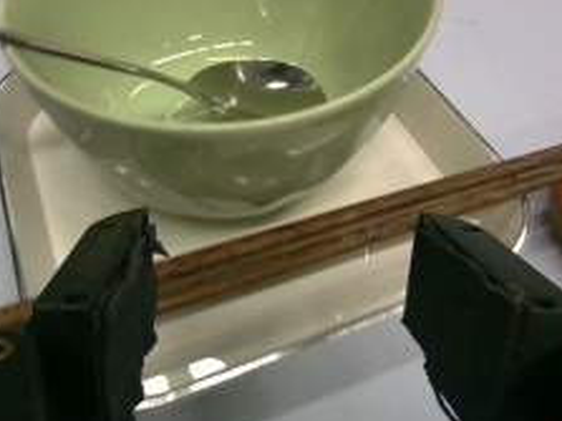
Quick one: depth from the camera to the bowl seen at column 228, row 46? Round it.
21 cm

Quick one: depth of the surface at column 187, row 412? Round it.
15 cm

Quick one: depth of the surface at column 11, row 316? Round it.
13 cm

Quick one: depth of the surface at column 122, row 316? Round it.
8 cm

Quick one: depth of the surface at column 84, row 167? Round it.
20 cm

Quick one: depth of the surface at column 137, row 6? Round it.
20 cm

